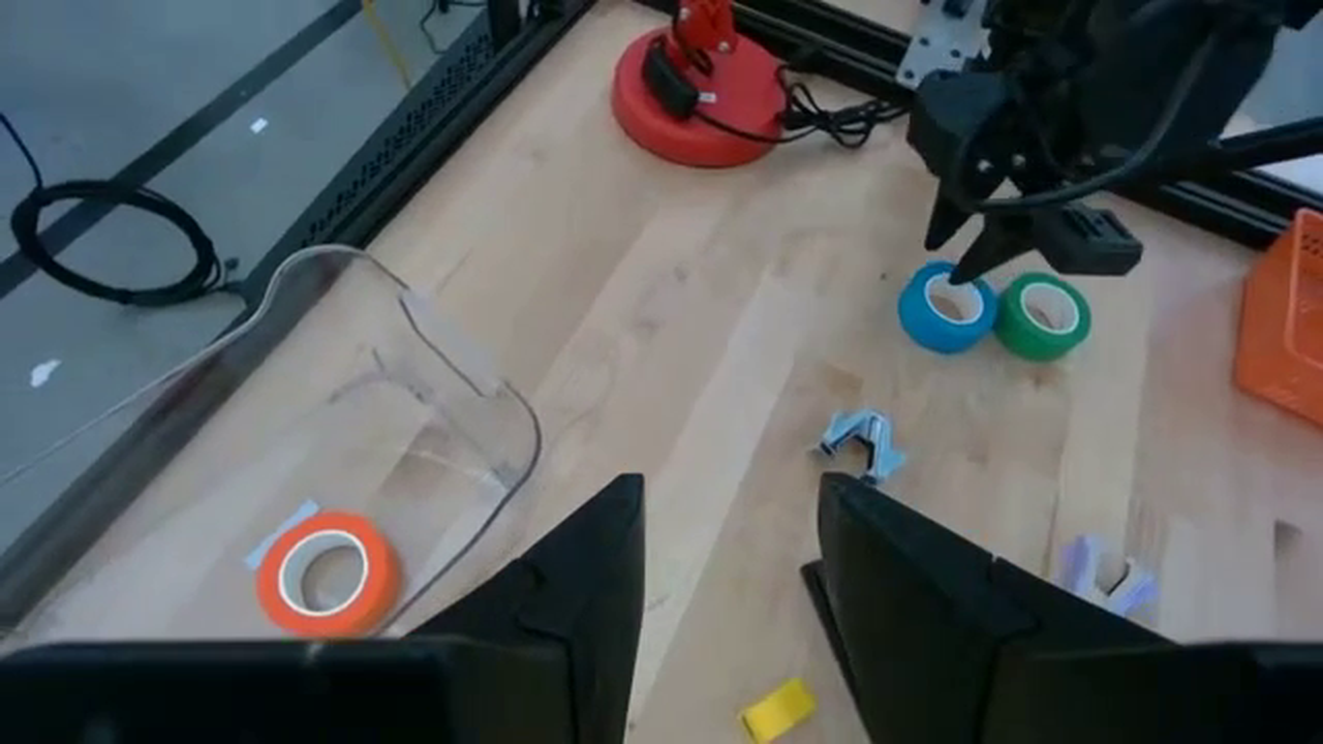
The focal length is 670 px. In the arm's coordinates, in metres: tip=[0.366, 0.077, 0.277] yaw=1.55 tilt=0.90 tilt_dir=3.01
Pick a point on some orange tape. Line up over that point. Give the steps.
Orange tape: pixel (323, 573)
Going straight down, the gripper lands at: (619, 693)
Offset right in the image ≈ -0.158 m
Offset up in the image ≈ 0.053 m
Image right, in the arm's axes = (cos(yaw), sin(yaw)) = (cos(1.55), sin(1.55)) = (0.021, 1.000)
Image up, in the arm's axes = (-sin(yaw), cos(yaw)) = (-1.000, 0.021)
Move = offset right × image right + offset up × image up = -0.158 × (0.021, 1.000) + 0.053 × (-1.000, 0.021) = (-0.056, -0.157) m
Goal = tip + move = (0.366, 0.077) + (-0.056, -0.157) = (0.310, -0.080) m
Length of the move = √((-0.056)² + (-0.157)²) = 0.167 m
Lined up before moving (within 0.02 m)? 0.167 ≥ 0.02, so no
